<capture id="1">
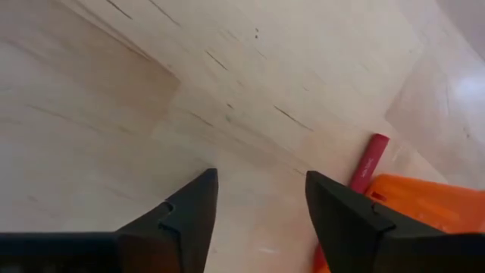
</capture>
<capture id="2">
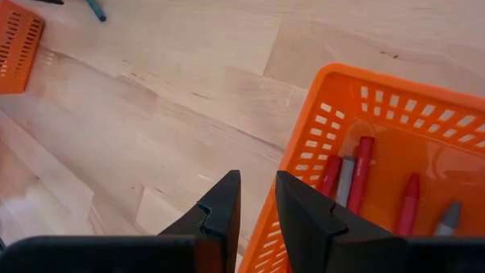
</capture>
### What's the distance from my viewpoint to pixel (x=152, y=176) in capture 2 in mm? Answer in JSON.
{"estimate_mm": 261}

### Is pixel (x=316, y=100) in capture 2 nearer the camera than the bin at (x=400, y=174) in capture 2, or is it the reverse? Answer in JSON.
{"estimate": "pixel (x=316, y=100) in capture 2"}

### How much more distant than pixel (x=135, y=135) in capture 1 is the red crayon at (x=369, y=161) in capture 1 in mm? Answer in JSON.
{"estimate_mm": 45}

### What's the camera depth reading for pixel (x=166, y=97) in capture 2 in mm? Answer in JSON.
{"estimate_mm": 256}

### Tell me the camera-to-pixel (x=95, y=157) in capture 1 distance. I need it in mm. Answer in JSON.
{"estimate_mm": 85}

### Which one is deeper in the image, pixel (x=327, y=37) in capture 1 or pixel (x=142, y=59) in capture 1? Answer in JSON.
{"estimate": "pixel (x=327, y=37) in capture 1"}

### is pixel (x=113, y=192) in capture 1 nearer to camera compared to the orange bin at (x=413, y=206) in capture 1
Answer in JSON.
{"estimate": true}

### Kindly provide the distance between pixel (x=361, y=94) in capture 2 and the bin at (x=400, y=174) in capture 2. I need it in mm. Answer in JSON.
{"estimate_mm": 57}

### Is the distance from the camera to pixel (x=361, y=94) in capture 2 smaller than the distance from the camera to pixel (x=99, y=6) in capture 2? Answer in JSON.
{"estimate": true}

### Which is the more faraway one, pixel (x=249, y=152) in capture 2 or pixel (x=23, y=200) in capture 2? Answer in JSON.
{"estimate": "pixel (x=23, y=200) in capture 2"}

